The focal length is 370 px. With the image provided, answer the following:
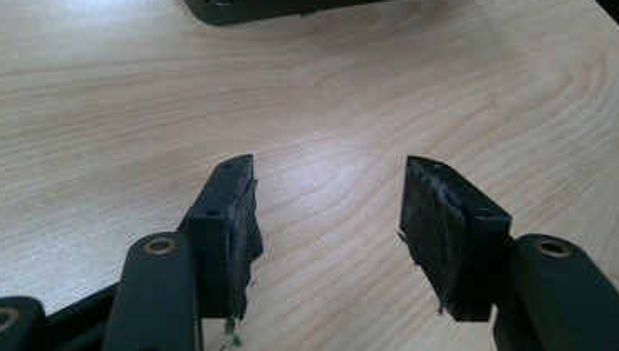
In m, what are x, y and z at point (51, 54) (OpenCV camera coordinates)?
(-0.105, -0.049, 0.142)

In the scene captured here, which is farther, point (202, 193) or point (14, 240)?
point (14, 240)

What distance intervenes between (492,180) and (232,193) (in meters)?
0.187

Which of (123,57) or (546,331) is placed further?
(123,57)

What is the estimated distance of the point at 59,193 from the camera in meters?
0.121

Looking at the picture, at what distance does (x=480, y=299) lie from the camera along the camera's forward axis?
7.9cm

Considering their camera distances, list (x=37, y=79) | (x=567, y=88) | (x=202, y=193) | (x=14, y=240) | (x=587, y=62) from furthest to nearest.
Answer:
1. (x=587, y=62)
2. (x=567, y=88)
3. (x=37, y=79)
4. (x=14, y=240)
5. (x=202, y=193)

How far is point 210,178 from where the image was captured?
3.51 inches

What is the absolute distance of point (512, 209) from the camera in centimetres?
21.7

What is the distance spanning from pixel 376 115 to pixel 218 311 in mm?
153

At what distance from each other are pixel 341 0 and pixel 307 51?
5.4 centimetres

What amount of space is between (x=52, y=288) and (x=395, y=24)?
24.5 centimetres

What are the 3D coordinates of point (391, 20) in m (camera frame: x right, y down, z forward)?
(0.057, -0.107, 0.256)

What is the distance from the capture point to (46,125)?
0.129 m

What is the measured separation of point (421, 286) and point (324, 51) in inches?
5.39

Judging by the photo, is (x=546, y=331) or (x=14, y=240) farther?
(x=14, y=240)

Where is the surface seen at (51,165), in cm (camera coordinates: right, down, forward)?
(-9.1, -0.4, 12.4)

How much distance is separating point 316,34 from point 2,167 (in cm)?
16.6

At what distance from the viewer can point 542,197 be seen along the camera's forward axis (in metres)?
0.234

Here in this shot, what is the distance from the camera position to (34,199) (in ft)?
0.384

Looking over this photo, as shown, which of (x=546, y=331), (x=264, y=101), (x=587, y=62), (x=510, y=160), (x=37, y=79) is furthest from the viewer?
(x=587, y=62)

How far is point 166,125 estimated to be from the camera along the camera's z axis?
149mm

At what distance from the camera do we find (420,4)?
0.283m
